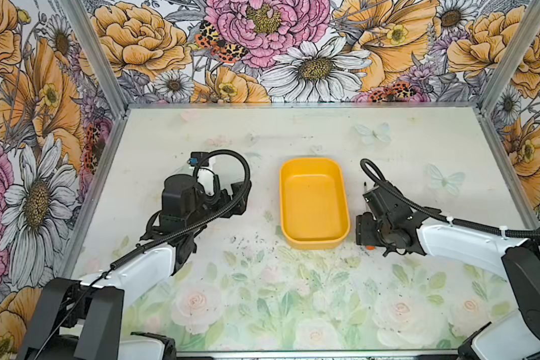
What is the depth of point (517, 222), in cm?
99.2
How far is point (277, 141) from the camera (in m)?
1.144
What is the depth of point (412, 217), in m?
0.689
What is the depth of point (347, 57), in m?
1.147
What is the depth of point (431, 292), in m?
0.865
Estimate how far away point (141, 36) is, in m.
1.080
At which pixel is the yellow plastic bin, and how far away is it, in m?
(314, 210), 0.996 m
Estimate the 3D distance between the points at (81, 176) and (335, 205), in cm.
69.7
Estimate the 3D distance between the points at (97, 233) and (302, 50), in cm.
73.6
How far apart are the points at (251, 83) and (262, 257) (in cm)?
55.6
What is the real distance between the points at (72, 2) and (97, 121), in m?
0.340
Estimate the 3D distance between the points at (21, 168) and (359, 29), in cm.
88.6
